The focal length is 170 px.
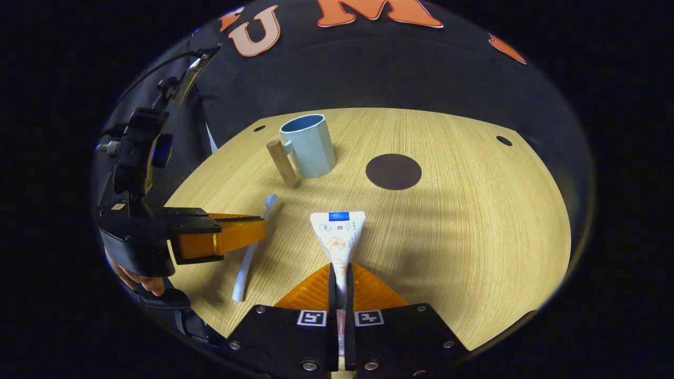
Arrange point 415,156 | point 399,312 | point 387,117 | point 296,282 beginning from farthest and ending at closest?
point 387,117 → point 415,156 → point 296,282 → point 399,312

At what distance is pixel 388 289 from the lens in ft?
0.305

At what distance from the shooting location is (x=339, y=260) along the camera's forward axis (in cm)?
12.7

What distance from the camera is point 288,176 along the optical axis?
0.779ft

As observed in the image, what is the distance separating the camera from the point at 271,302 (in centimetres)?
14.2

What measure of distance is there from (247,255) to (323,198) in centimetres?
13.9

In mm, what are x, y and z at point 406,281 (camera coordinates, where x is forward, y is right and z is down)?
(138, 68, 99)

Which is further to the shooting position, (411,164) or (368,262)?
(411,164)

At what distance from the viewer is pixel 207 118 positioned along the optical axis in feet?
1.876

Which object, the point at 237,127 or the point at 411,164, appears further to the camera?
the point at 237,127

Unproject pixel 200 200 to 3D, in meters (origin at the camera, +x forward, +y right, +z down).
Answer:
(0.314, -0.344, 0.016)

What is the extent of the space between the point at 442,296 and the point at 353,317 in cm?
11.8

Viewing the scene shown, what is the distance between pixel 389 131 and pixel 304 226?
0.295 metres

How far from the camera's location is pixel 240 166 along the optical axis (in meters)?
0.372

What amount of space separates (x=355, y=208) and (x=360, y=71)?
0.466 m

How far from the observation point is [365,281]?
10.7 centimetres

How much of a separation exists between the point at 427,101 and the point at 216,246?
588 millimetres

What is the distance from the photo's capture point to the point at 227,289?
15.7cm

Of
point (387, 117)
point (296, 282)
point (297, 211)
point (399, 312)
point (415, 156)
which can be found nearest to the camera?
point (399, 312)

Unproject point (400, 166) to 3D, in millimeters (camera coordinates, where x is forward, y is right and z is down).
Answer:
(254, 99, -51)

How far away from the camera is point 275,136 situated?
0.456 meters

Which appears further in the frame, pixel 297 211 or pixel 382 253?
pixel 297 211

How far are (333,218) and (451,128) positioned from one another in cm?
39.3
